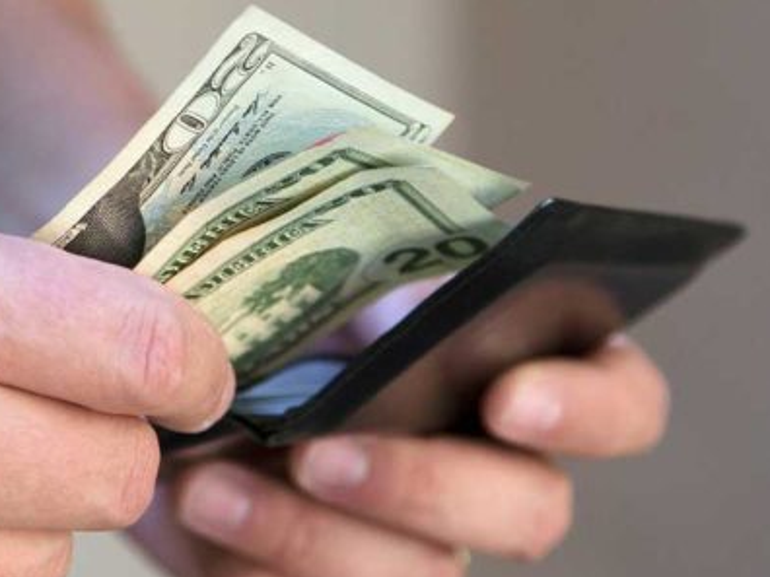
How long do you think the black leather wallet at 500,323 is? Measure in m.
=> 0.123m
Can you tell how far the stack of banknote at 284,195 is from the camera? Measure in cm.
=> 40.7cm
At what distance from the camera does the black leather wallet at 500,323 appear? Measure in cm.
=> 45.7cm
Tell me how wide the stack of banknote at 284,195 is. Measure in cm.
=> 6.2cm
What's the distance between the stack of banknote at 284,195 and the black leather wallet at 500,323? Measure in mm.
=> 72mm
